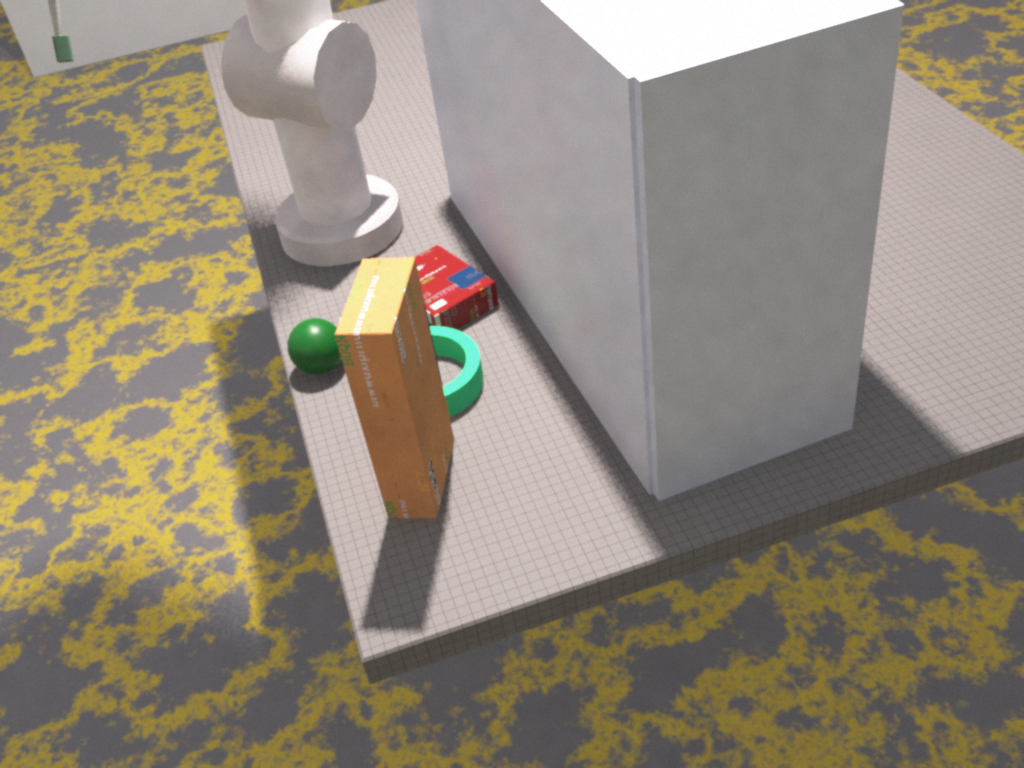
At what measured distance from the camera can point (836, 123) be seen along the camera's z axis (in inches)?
25.66

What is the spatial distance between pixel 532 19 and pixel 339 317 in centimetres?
39.9

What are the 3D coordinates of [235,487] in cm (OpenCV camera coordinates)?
(-47.3, 17.7, 186.2)

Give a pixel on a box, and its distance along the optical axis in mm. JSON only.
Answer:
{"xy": [397, 385], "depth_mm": 732}

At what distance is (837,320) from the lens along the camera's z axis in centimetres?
75.8

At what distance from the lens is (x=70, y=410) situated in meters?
2.071

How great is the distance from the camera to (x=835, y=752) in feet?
4.518

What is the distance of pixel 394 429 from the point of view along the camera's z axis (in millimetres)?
760

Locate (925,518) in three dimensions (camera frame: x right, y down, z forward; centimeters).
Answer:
(62.2, 20.2, 163.7)

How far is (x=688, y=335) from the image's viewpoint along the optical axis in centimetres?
71.4

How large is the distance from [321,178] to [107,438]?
1142mm

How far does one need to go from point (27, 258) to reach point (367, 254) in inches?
67.95

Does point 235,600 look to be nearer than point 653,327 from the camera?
No

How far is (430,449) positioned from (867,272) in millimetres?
332

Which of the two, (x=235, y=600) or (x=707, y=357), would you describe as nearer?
(x=707, y=357)

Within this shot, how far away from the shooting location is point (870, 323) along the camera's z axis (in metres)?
0.928

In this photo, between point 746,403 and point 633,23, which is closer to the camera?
point 633,23

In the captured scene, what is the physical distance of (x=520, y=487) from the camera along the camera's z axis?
2.736ft
